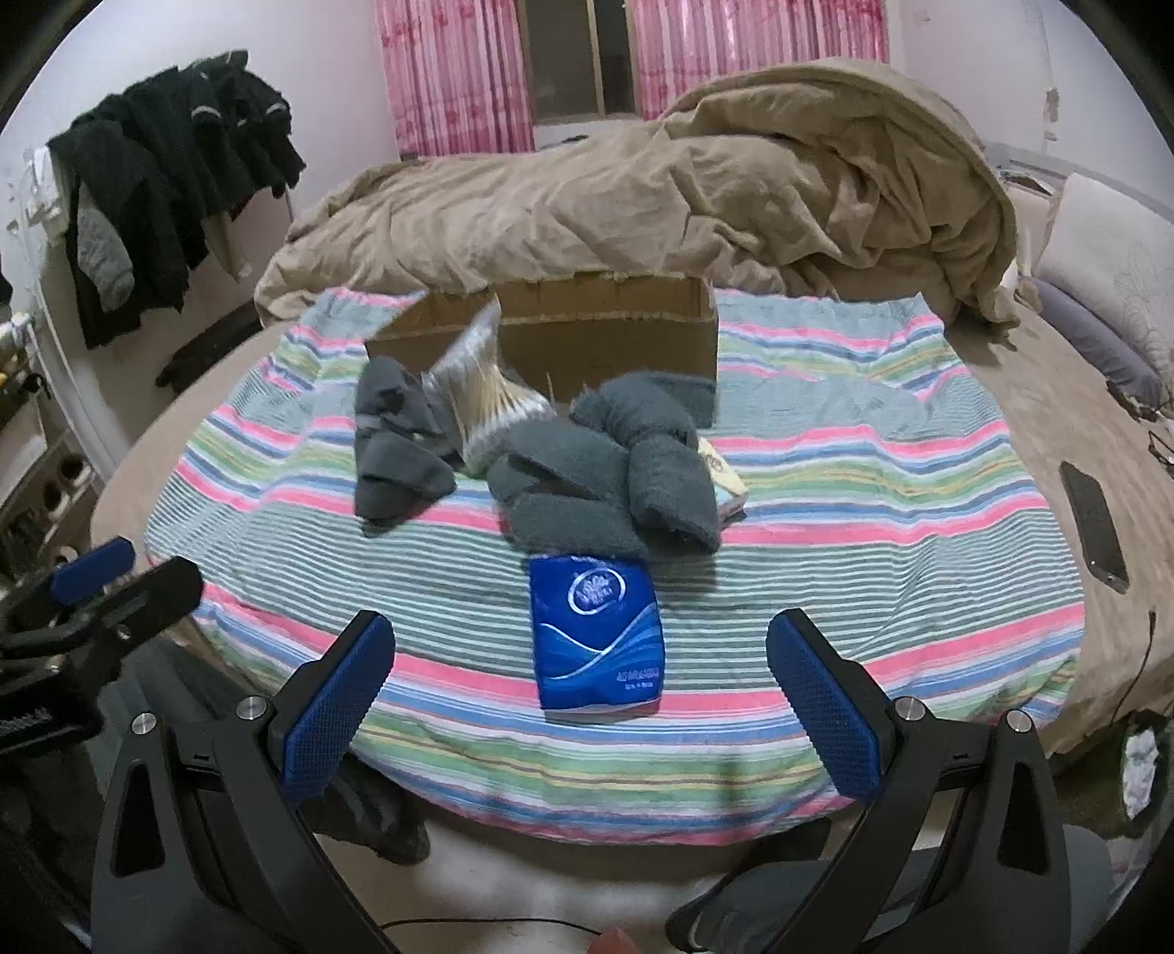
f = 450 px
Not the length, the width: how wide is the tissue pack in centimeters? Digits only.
5.8
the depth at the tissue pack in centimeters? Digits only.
19.2
